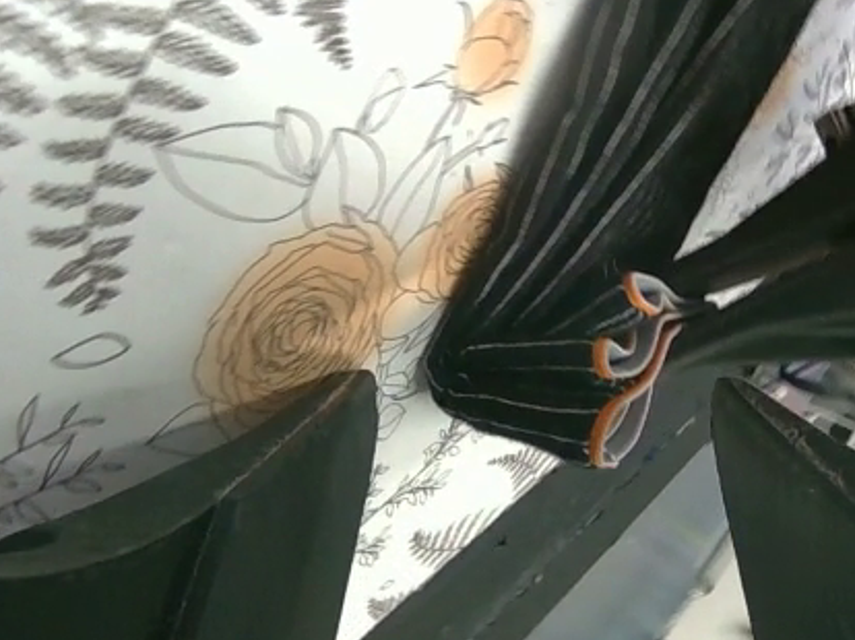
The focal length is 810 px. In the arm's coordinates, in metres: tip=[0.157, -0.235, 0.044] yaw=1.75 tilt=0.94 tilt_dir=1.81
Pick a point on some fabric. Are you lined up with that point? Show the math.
Fabric: at (232, 40)
Where the gripper would land if lowered vertically: (424, 321)
Gap right in the picture ≈ -0.022 m
Gap up in the picture ≈ 0.072 m
Picture right, in the arm's axes = (cos(yaw), sin(yaw)) = (cos(1.75), sin(1.75)) = (-0.178, 0.984)
Picture up, in the arm's axes = (-sin(yaw), cos(yaw)) = (-0.984, -0.178)
Move = gap right × picture right + gap up × picture up = -0.022 × (-0.178, 0.984) + 0.072 × (-0.984, -0.178) = (-0.067, -0.034) m
Goal = tip + move = (0.157, -0.235) + (-0.067, -0.034) = (0.090, -0.269) m
Distance to move = √((-0.067)² + (-0.034)²) = 0.075 m
Lined up (within 0.02 m)? 0.075 ≥ 0.02, so no
